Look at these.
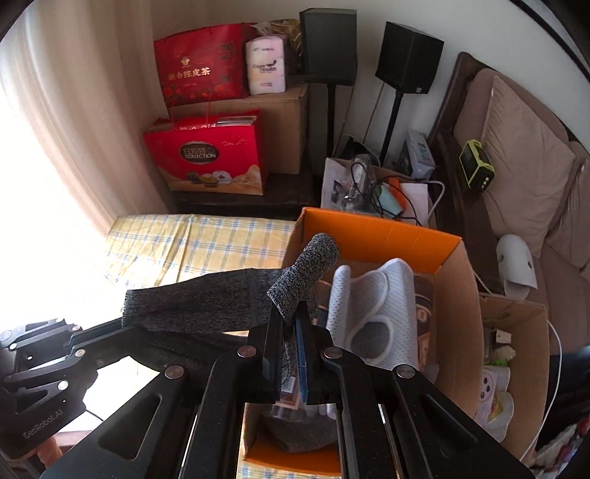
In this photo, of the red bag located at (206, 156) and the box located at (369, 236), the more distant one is the red bag.
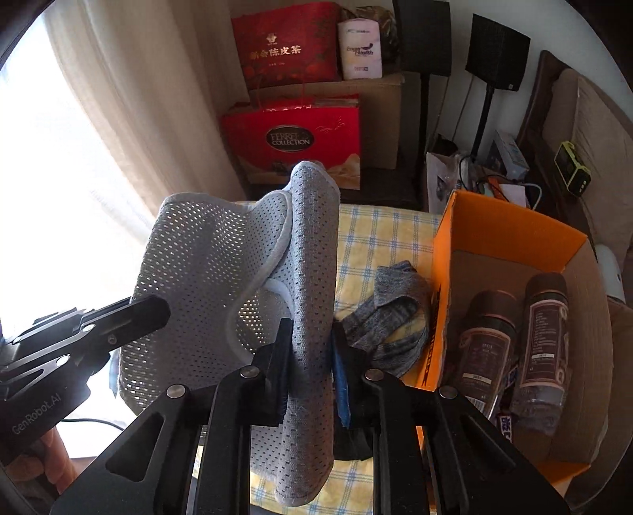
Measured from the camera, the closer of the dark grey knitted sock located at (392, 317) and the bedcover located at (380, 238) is the dark grey knitted sock.
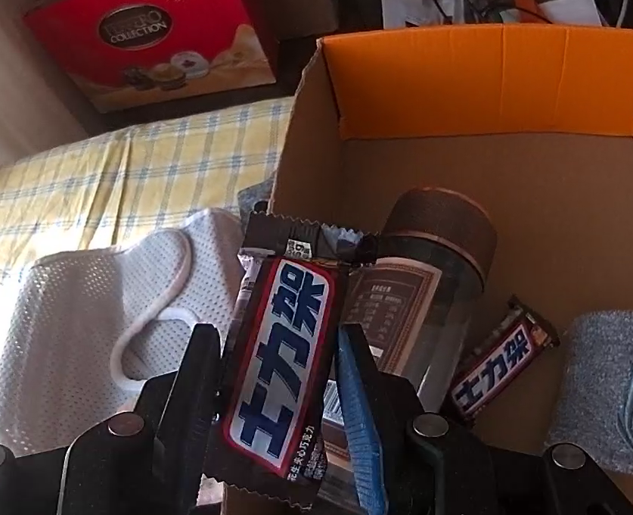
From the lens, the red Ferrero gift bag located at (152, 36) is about 527 mm away.
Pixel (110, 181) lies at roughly 384 mm from the camera.
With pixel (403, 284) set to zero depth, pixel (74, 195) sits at 179 mm.
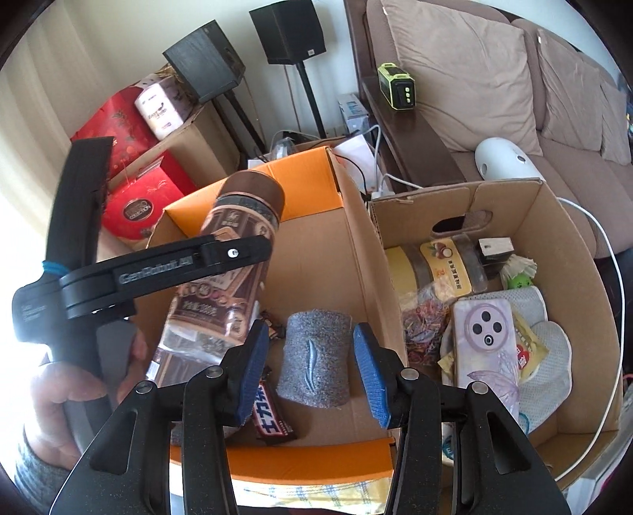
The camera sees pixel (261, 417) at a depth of 186 mm.
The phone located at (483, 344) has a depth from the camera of 187 mm.
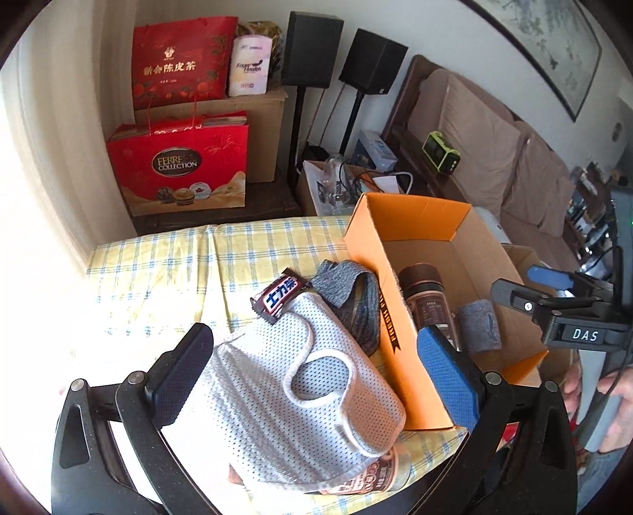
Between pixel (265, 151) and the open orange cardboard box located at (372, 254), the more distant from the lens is pixel (265, 151).
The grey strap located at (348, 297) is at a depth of 283 mm.
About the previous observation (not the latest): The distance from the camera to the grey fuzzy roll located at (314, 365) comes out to 183 mm.
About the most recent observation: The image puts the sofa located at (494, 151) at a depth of 694 mm.
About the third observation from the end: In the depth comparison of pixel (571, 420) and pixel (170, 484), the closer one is pixel (170, 484).
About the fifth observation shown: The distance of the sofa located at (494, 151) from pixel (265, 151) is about 844 mm.
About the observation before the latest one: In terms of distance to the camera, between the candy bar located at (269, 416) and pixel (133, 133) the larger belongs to pixel (133, 133).
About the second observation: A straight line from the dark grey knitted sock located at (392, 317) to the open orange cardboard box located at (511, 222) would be 181 mm long.
